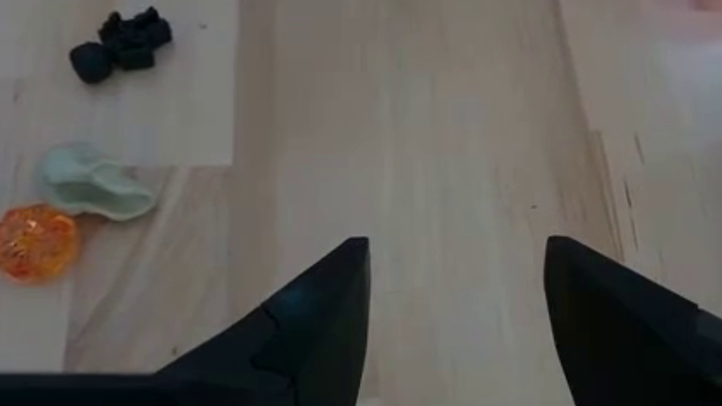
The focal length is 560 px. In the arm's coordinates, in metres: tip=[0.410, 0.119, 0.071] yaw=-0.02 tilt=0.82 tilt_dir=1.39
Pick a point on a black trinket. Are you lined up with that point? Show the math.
Black trinket: pixel (122, 41)
Where the gripper would land if lowered vertically: (391, 325)
Gap right in the image ≈ -0.099 m
Gap up in the image ≈ 0.093 m
Image right, in the arm's axes = (cos(yaw), sin(yaw)) = (cos(-0.02), sin(-0.02)) = (1.000, -0.020)
Image up, in the arm's axes = (-sin(yaw), cos(yaw)) = (0.020, 1.000)
Move = gap right × image right + gap up × image up = -0.099 × (1.000, -0.020) + 0.093 × (0.020, 1.000) = (-0.097, 0.095) m
New position = tip + move = (0.410, 0.119) + (-0.097, 0.095) = (0.313, 0.214) m
Length of the move = √((-0.097)² + 0.095²) = 0.136 m
Lined up (within 0.02 m)? 0.136 ≥ 0.02, so no
